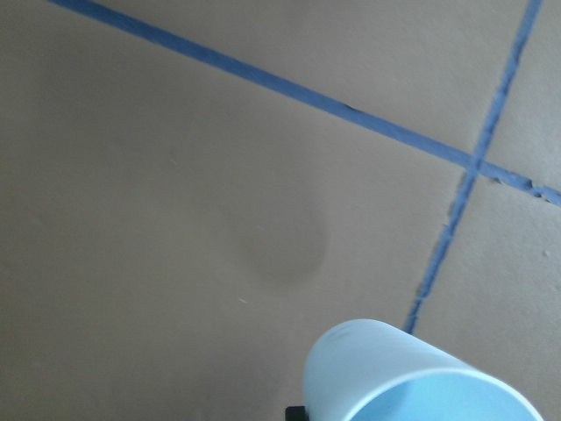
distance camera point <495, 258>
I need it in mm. 295
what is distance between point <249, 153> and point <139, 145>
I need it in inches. 2.8
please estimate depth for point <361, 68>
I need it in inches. 10.8
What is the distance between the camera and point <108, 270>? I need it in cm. 26.4
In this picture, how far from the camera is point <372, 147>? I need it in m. 0.278
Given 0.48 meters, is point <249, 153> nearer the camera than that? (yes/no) Yes
